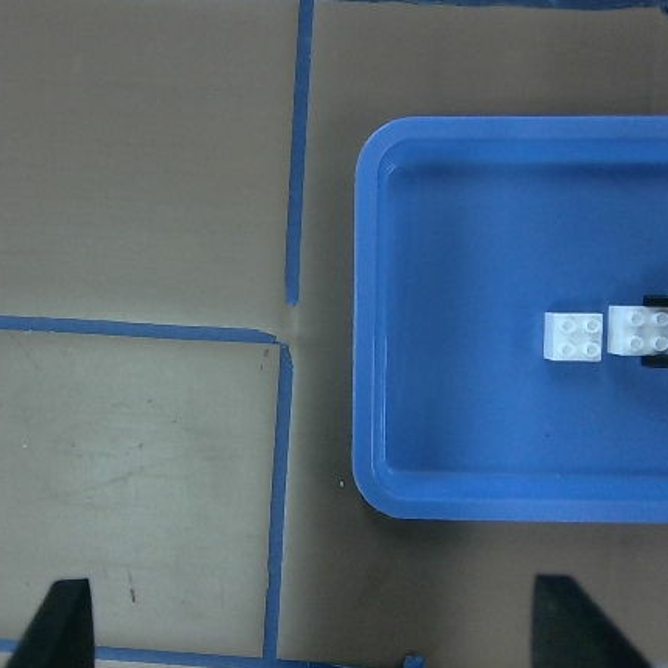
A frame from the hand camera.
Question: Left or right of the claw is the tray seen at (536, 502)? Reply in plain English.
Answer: Horizontally, the tray seen at (536, 502) is offset from the gripper to the right.

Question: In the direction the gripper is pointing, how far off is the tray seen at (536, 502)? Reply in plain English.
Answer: In the gripper's forward direction, the gap from the tips to the tray seen at (536, 502) measures 31.3 cm.

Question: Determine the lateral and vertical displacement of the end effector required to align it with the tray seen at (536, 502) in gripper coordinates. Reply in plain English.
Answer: The alignment correction needed for the tray seen at (536, 502) in the gripper frame is 17.0 cm to the right and 9.6 cm down.

